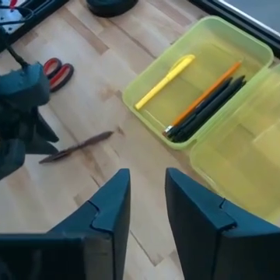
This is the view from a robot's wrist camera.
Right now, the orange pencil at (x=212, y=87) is 13.6in from the gripper tips.
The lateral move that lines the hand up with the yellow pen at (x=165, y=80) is 2.0in right.
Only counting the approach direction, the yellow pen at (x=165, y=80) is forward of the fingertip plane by 13.6in.
